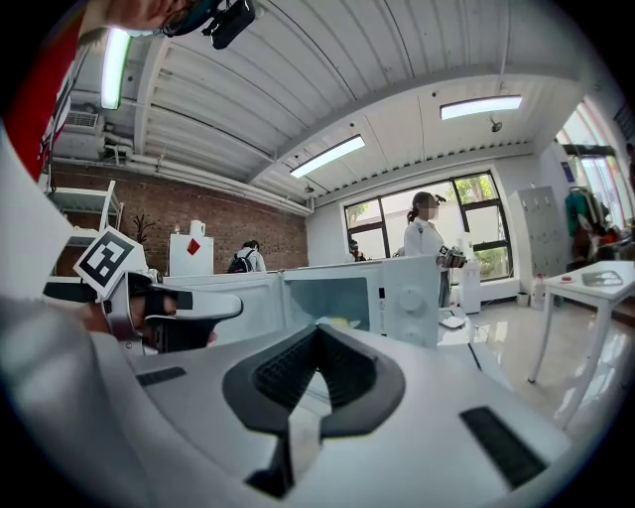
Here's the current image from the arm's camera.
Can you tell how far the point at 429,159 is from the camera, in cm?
Its depth is about 213.4 cm.
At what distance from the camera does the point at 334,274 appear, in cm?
Close to 34.1 cm.
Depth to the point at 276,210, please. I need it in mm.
3221 mm from the camera.
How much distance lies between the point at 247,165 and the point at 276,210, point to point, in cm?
It's about 120.8 cm.
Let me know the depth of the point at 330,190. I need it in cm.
The point at 330,190 sits about 327.3 cm away.
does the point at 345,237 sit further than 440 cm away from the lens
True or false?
False.
